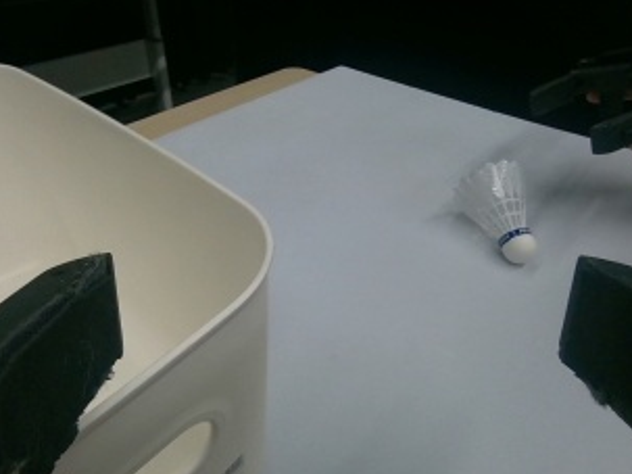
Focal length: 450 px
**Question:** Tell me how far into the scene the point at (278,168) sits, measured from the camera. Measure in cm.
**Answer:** 48.1 cm.

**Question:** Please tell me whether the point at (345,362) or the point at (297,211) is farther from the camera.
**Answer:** The point at (297,211).

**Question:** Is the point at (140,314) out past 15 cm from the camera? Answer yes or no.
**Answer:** Yes.

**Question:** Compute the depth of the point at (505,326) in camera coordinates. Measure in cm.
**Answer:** 32.0 cm.

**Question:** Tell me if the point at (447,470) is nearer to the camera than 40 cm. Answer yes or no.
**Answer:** Yes.

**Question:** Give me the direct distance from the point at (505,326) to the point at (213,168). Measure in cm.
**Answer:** 31.8 cm.

